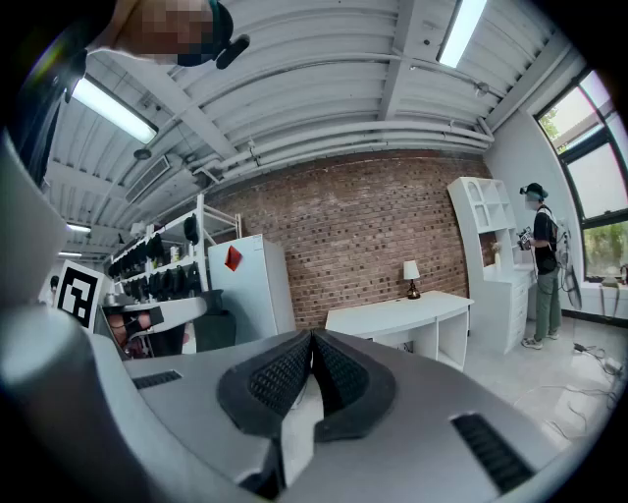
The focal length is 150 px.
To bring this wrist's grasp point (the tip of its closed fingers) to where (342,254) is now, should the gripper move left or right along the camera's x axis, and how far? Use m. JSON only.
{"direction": "right", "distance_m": 0.298}

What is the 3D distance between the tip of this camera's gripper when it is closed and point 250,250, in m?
1.01

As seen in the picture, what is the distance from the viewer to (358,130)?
120.9 centimetres

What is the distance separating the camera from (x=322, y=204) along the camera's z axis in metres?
1.59

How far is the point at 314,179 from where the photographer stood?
5.340 feet

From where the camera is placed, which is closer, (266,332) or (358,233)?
(266,332)

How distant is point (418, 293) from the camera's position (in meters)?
1.30

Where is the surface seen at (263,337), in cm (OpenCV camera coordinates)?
(-37.6, 61.6, 95.3)

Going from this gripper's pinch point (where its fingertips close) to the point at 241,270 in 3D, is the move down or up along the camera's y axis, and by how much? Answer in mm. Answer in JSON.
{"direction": "down", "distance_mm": 78}

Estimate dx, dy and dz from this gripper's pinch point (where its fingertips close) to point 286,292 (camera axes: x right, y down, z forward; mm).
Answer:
(-271, 324, 1251)

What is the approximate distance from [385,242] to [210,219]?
1.82 m

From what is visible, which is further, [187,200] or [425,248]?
[187,200]

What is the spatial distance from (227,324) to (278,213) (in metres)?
1.25

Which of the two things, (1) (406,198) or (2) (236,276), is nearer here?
(2) (236,276)

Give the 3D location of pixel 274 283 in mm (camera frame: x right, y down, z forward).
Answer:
(-317, 238, 1103)

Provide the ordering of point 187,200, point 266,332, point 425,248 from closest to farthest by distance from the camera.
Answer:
point 266,332 < point 425,248 < point 187,200

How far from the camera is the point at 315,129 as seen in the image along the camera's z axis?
1.48 metres

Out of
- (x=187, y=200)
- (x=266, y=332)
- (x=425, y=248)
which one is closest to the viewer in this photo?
(x=266, y=332)

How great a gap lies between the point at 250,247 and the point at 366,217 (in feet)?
3.92

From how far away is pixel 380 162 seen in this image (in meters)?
1.55

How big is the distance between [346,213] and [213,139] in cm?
169.9

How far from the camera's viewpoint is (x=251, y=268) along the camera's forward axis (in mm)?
996

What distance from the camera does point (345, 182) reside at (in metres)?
1.58

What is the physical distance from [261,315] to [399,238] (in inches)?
59.90

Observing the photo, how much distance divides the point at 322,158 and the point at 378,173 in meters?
0.70

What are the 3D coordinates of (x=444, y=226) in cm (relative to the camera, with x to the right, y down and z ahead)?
(154.3, -31.1, 140.8)

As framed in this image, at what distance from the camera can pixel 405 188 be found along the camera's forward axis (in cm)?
149.7
